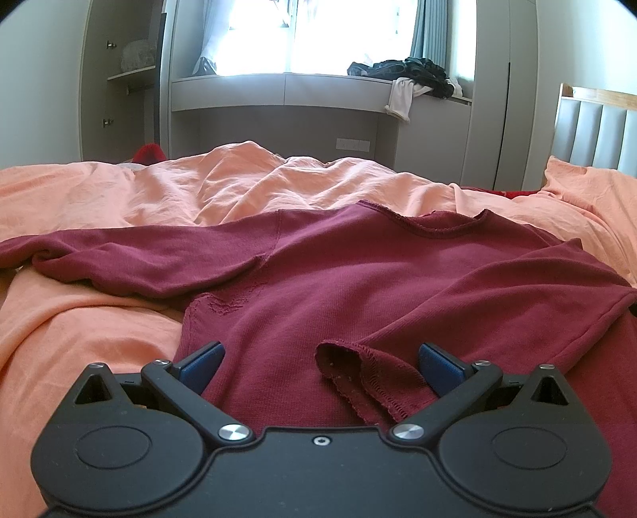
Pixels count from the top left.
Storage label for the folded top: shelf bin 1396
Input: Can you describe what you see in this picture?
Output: A maroon long-sleeved top lies spread on a bed with rumpled peach bedding, with grey cabinets and a bright window behind it and my gripper in the foreground.
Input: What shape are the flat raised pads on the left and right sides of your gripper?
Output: They are round, like discs.
Input: How far away does pixel (296, 133) sit from the point where this was shot? Use centimetres.
Output: About 197.3cm.
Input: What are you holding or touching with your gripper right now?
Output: Nothing appears to be held
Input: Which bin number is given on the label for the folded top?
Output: Bin 1396
